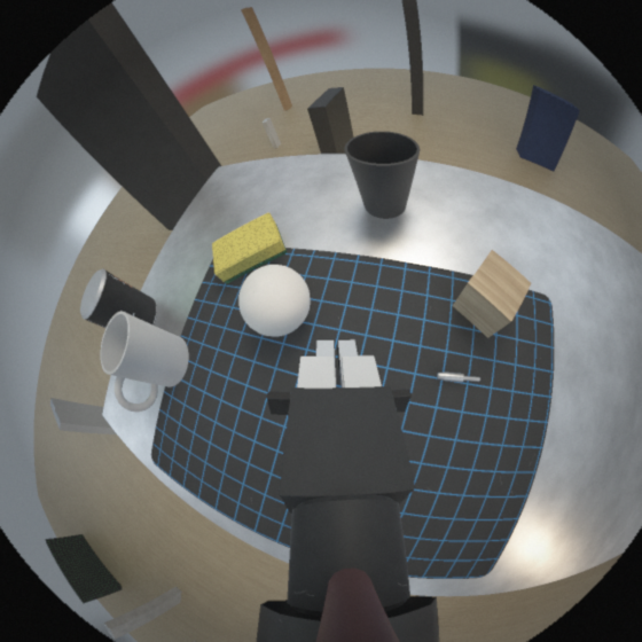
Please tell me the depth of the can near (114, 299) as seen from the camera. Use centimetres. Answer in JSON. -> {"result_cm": 22.3}
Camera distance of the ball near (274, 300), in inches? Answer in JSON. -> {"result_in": 7.3}
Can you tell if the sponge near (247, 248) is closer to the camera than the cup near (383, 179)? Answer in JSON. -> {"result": false}
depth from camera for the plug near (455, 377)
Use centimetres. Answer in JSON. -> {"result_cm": 18.1}
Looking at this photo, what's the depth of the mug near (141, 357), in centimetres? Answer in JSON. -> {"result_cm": 19.1}
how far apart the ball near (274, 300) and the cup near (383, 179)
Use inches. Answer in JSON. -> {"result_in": 6.2}
